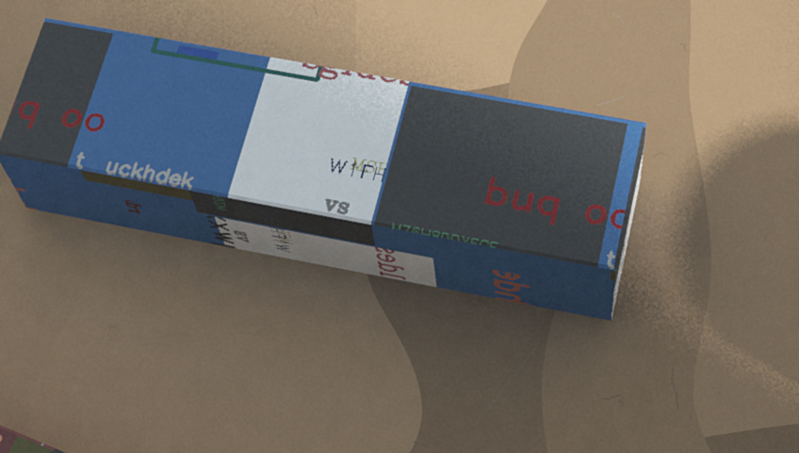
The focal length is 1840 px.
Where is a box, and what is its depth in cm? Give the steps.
Position in the image: (327, 166)
Edges: (14, 103), (630, 222)
Size in the image = sqrt((630 - 14)^2 + (222 - 103)^2) = 627 px
Actual size ≈ 18.0 cm
Depth = focal length * actual size / size in the image = 1840 * 18.0 / 627 = 52.8 cm
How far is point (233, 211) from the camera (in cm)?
52.4
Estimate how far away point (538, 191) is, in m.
0.51
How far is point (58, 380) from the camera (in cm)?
53.5
